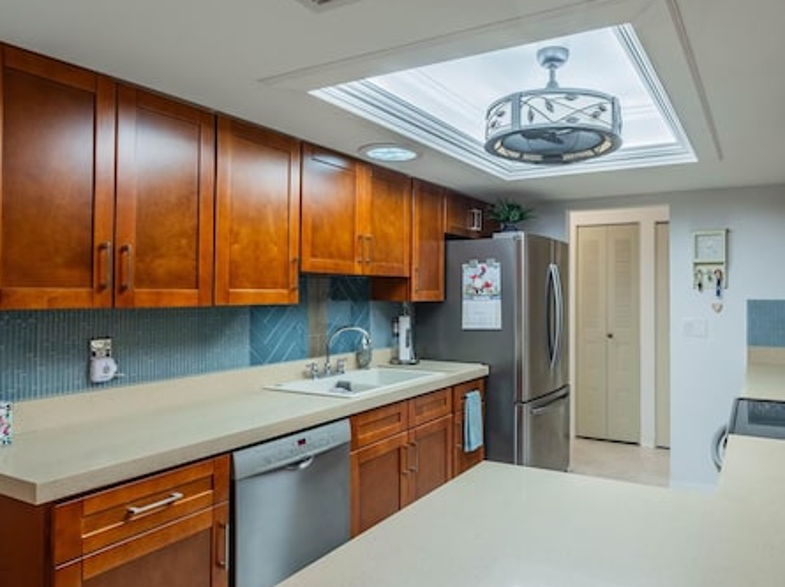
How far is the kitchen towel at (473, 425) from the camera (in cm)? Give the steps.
Endpoints: (473, 390), (473, 452)
Real size: about 35.3 cm
Size in pixels = 452 - 390 = 62 px
Focal length: about 580 px
Depth = focal length * real size / size in pixels = 580 * 35.3 / 62 = 330.2 cm
